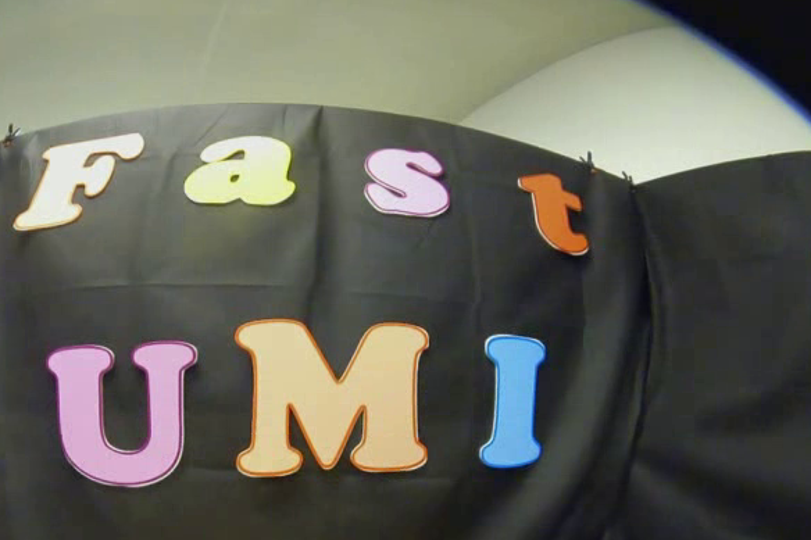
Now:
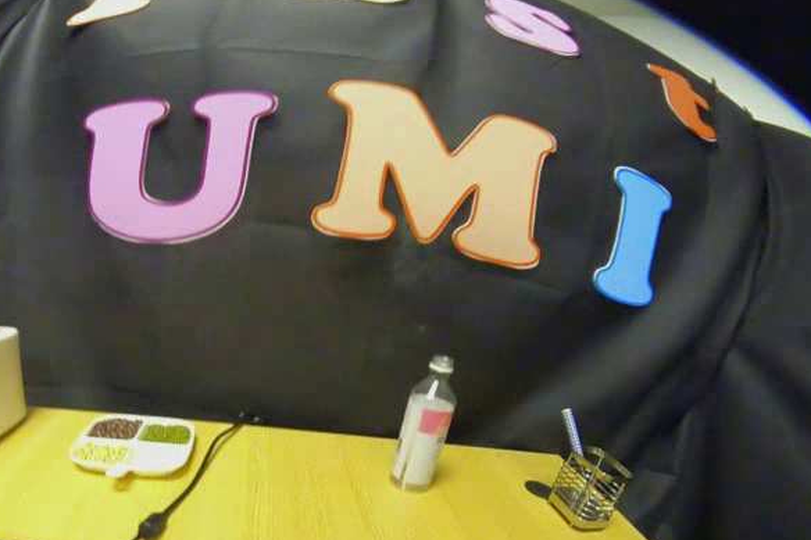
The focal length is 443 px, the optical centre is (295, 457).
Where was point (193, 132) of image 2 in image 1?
[136, 382]
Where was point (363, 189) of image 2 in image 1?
[272, 432]
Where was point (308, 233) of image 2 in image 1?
[236, 475]
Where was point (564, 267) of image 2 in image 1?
[451, 452]
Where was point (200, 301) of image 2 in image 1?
[162, 529]
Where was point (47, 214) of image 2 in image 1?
[28, 448]
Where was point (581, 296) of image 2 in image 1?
[470, 475]
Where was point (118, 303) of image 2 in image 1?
[98, 530]
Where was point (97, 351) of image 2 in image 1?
out of view
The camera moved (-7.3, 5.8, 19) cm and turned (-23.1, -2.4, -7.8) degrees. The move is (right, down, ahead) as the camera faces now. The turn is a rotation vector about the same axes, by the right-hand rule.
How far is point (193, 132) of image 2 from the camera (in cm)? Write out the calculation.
Same point in image 1: (136, 382)
Lens distortion: too large to triangulate
Depth by eye ≈ 46.2 cm
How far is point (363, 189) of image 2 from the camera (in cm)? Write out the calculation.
Same point in image 1: (272, 432)
Lens distortion: too large to triangulate
Depth by eye ≈ 49.3 cm
